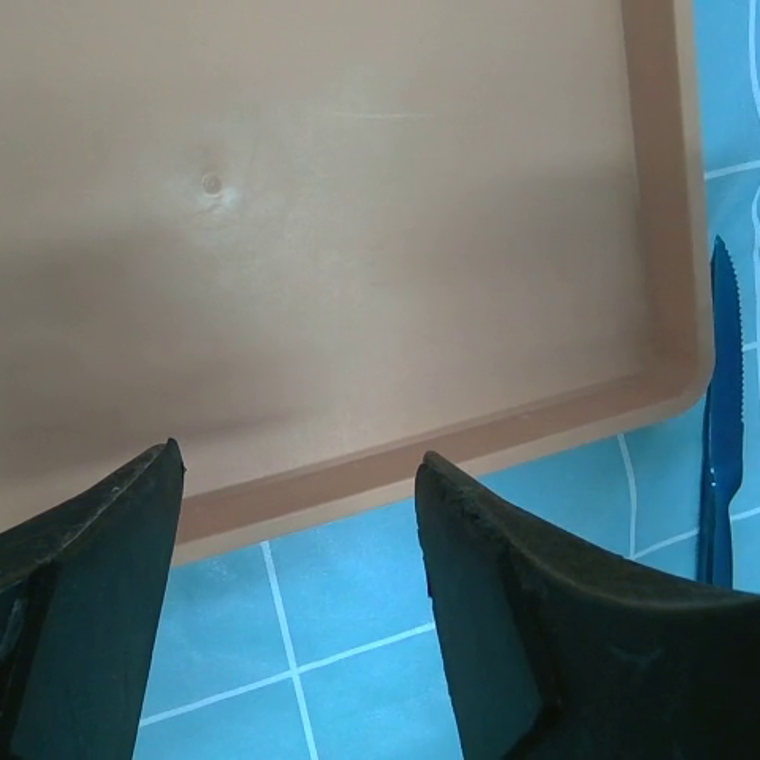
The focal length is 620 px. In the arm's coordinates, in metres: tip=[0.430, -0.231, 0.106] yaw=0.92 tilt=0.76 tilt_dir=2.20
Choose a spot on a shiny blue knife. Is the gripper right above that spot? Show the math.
Shiny blue knife: pixel (722, 407)
Going straight down, the gripper lands at: (246, 409)
Offset right in the picture ≈ 0.222 m
Offset up in the picture ≈ -0.012 m
Picture right, in the arm's axes = (cos(yaw), sin(yaw)) = (cos(0.92), sin(0.92)) = (0.606, 0.796)
Picture up, in the arm's axes = (-sin(yaw), cos(yaw)) = (-0.796, 0.606)
Move = offset right × picture right + offset up × picture up = 0.222 × (0.606, 0.796) + (-0.012) × (-0.796, 0.606) = (0.144, 0.169) m
Goal = tip + move = (0.430, -0.231) + (0.144, 0.169) = (0.574, -0.062) m
Length of the move = √(0.144² + 0.169²) = 0.222 m
Lined up (within 0.02 m)? 0.222 ≥ 0.02, so no
